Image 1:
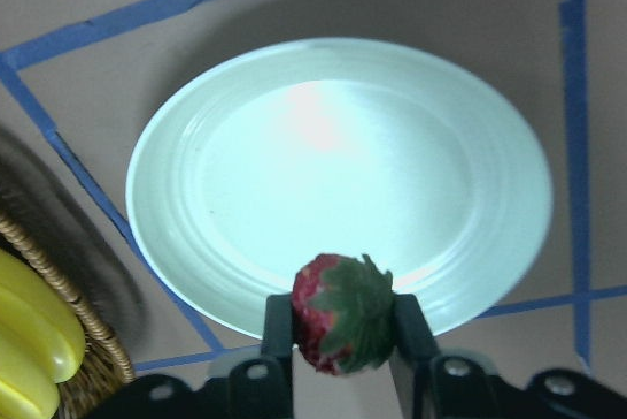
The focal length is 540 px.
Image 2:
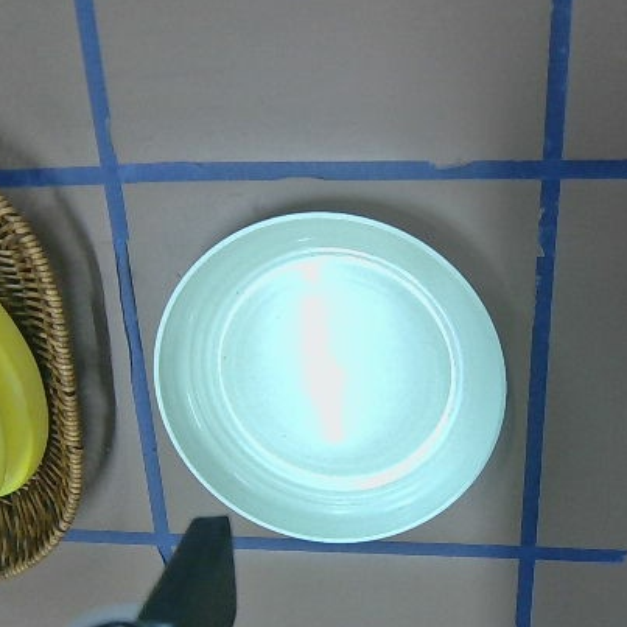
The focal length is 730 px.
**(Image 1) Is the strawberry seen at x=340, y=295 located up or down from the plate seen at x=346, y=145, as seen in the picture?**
down

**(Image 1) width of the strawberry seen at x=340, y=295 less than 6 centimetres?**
yep

